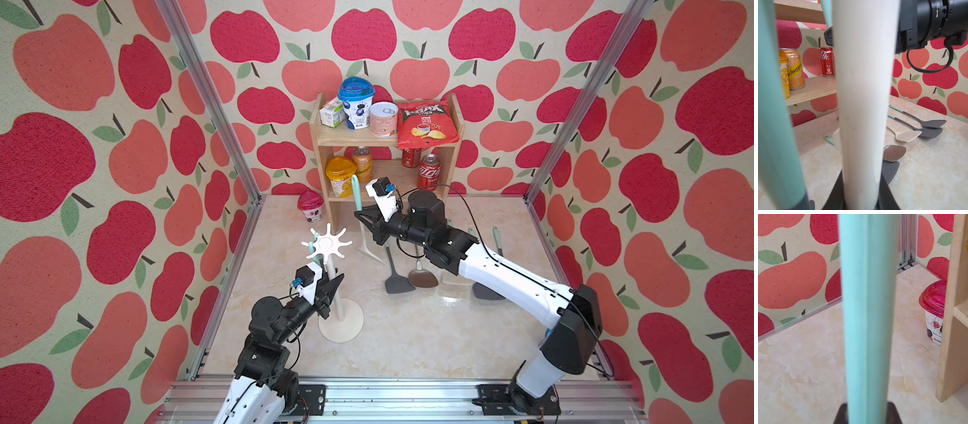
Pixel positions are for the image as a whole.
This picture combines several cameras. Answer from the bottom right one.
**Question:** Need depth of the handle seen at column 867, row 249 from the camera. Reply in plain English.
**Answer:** Close to 0.050m.

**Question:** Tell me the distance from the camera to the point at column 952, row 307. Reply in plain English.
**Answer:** Around 0.328m.

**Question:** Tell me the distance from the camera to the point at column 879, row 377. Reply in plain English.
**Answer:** The depth is 0.069m.

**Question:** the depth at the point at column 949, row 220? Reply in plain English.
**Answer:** Close to 0.615m.

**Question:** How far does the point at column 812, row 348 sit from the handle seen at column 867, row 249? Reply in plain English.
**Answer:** I'd say 0.550m.

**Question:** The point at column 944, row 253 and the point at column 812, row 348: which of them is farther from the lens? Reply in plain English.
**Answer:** The point at column 944, row 253, by depth.

